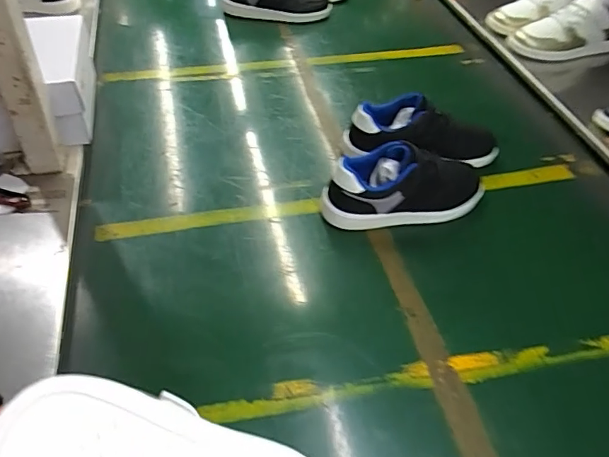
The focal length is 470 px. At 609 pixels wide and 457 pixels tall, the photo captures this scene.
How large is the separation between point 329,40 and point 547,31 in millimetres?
415

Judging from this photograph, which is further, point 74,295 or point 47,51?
point 47,51

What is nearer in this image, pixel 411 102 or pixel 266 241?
pixel 266 241

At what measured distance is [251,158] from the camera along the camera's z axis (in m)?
0.696

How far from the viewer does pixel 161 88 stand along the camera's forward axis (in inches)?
31.21

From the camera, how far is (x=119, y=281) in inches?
21.64

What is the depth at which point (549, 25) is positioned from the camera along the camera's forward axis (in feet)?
2.968

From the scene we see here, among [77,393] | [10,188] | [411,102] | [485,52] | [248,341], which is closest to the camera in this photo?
[77,393]

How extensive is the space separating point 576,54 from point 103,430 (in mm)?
1032

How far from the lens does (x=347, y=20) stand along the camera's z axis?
1.020m

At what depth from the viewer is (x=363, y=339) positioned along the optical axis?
0.542 m

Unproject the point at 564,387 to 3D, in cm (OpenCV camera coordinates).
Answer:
(28.9, 17.4, 57.6)

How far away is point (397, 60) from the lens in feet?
3.047

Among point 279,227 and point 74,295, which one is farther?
point 279,227

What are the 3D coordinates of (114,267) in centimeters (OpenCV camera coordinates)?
(-23.2, 4.6, 56.0)

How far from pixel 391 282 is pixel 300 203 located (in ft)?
0.528

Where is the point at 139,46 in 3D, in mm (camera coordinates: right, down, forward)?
(-327, -361, 867)

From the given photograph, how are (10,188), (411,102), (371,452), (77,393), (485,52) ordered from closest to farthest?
(77,393)
(371,452)
(10,188)
(411,102)
(485,52)

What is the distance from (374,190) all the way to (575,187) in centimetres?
34.7

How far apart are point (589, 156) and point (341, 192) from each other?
0.449 metres

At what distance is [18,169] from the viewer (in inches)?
23.42

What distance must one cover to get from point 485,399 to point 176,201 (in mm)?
454

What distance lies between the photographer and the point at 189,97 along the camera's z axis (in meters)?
0.776
